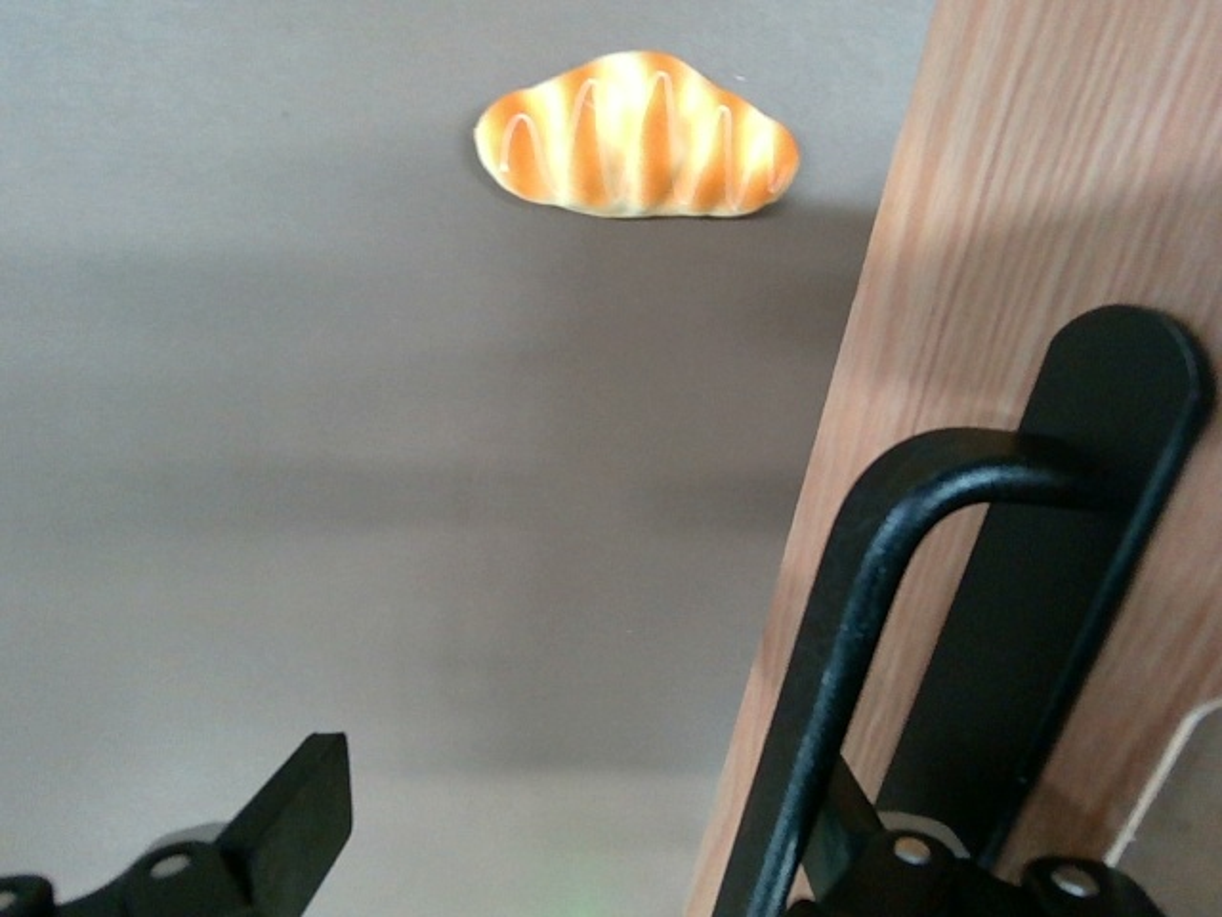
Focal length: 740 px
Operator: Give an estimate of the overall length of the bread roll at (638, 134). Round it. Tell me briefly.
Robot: Estimated 13cm.
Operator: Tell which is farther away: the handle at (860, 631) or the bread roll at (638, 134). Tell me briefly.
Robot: the bread roll
